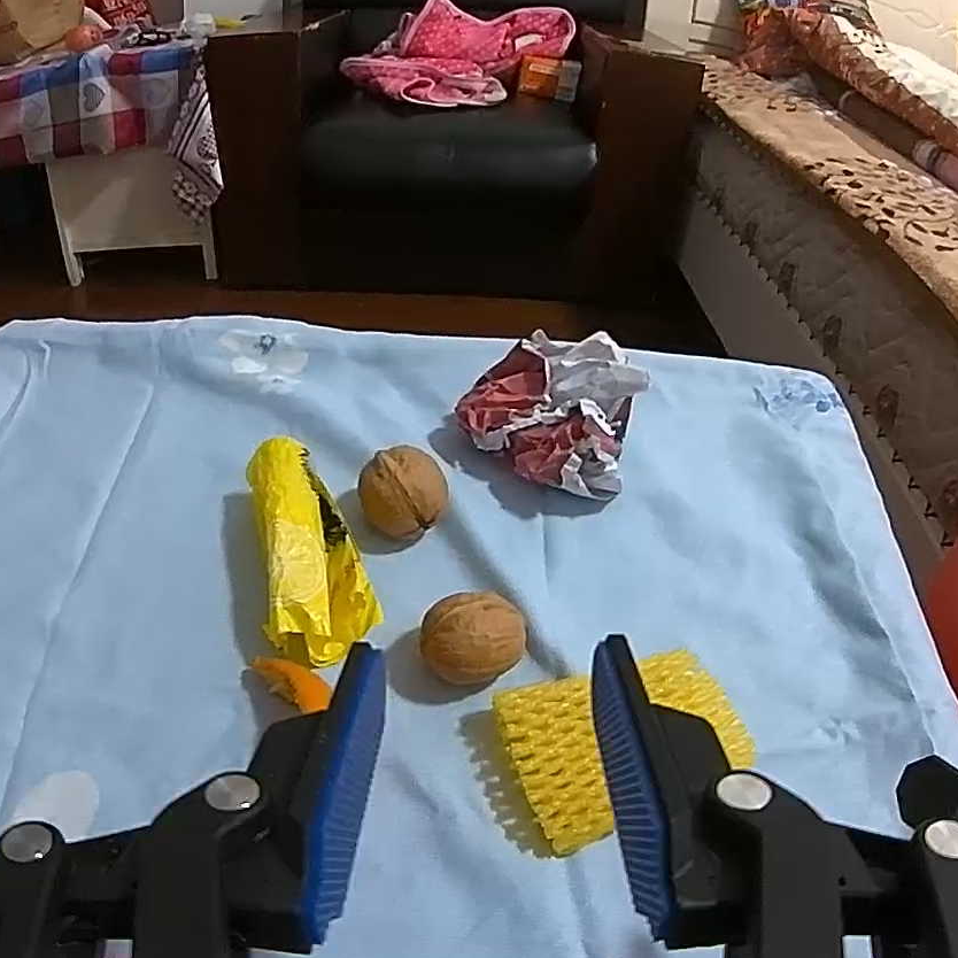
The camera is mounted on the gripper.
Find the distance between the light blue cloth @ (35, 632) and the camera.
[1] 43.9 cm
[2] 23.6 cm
2
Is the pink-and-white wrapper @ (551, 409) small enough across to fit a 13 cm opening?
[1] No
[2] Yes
2
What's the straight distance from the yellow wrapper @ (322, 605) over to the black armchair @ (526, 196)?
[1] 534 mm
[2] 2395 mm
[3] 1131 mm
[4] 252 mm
3
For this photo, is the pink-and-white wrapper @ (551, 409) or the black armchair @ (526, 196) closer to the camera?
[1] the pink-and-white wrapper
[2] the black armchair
1
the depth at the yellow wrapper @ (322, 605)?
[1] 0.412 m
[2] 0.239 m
2
